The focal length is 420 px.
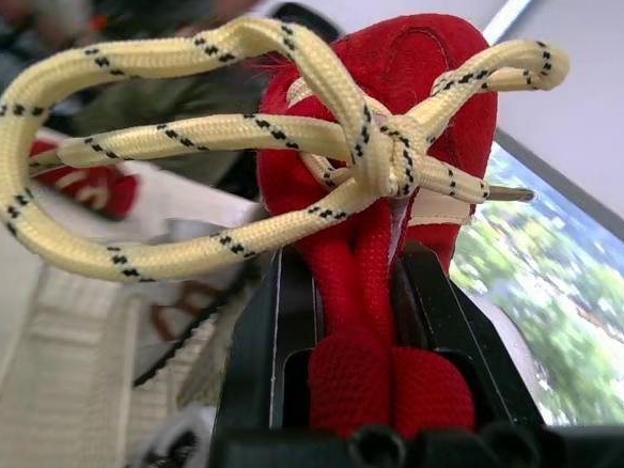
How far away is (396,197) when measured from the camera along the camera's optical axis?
2.65 inches

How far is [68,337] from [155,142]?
0.379 meters

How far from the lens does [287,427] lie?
58 millimetres

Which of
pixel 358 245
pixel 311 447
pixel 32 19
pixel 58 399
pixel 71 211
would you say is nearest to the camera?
pixel 311 447

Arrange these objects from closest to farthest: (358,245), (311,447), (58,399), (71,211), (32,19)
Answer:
(311,447)
(358,245)
(58,399)
(71,211)
(32,19)

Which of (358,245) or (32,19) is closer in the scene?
(358,245)

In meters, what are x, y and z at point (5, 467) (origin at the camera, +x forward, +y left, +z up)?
(0.284, 0.212, -0.162)

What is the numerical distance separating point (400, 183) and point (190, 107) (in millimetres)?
854

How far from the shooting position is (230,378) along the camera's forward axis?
62 millimetres

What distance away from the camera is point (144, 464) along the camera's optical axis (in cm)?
24.5

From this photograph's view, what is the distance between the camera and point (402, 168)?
2.58 inches

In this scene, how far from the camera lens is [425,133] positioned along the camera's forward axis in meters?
0.070

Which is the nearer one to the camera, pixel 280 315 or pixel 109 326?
pixel 280 315

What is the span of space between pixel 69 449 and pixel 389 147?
36.3 centimetres

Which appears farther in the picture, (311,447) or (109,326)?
(109,326)

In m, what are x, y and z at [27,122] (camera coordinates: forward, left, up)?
(0.068, 0.047, 0.018)

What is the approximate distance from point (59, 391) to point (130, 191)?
288 millimetres

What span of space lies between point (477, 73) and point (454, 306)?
0.043 meters

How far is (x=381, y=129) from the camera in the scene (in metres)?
0.068

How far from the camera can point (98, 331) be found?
1.299 feet

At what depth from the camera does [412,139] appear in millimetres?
67

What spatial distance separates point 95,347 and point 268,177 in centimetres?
38.1

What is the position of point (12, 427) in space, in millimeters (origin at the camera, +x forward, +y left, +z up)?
(303, 222, -144)
